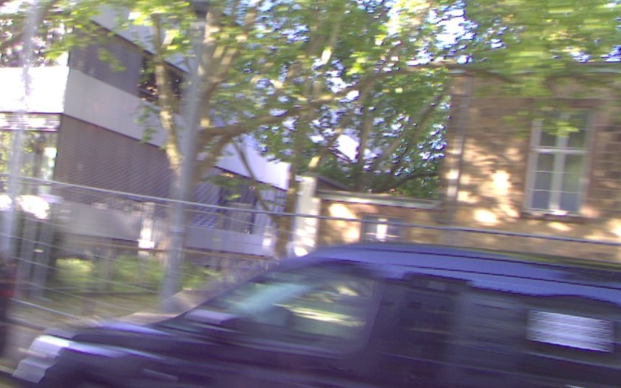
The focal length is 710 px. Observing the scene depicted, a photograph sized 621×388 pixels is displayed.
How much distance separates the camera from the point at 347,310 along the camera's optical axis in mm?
4119

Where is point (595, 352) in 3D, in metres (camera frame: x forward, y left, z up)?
(3.85, -1.37, -0.77)

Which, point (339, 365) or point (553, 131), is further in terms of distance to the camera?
point (553, 131)

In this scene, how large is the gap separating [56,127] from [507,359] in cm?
2449

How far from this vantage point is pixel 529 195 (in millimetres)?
22788

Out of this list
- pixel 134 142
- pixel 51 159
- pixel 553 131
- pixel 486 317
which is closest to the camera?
pixel 486 317

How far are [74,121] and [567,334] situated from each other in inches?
984

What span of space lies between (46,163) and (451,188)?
14.9 m

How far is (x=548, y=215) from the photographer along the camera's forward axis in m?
22.4

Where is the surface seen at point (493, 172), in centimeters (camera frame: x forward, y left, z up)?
(2301, -531, 56)

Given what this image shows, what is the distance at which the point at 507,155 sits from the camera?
2293cm

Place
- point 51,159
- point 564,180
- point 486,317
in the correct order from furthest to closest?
point 51,159 → point 564,180 → point 486,317

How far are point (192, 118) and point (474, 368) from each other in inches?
281

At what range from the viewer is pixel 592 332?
3.82 metres

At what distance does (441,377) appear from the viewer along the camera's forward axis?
393cm

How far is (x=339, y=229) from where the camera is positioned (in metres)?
24.4

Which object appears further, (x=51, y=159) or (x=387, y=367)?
(x=51, y=159)

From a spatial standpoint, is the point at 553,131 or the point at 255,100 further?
the point at 255,100

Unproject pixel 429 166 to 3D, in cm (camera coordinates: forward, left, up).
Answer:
(3632, -549, 124)

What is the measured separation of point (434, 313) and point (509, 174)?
19.5 m

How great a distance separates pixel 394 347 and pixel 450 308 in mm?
352

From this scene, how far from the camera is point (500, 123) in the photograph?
2315 cm

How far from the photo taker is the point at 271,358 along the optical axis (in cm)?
404
